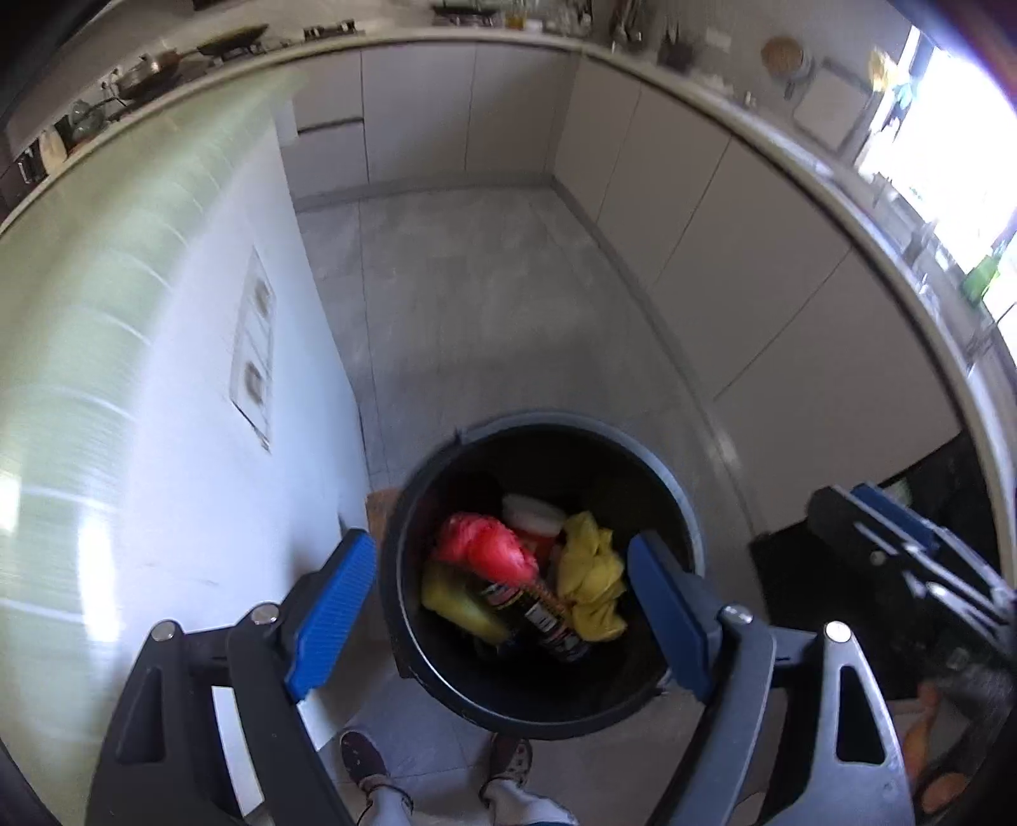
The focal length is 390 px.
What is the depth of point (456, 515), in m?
0.335
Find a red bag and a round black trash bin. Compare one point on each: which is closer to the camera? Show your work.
Red bag: pixel (475, 543), depth ≈ 29.8 cm
Round black trash bin: pixel (577, 462), depth ≈ 33.3 cm
Depths: 29.8 < 33.3
Answer: red bag
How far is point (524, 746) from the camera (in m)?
0.692
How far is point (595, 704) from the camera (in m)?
0.229
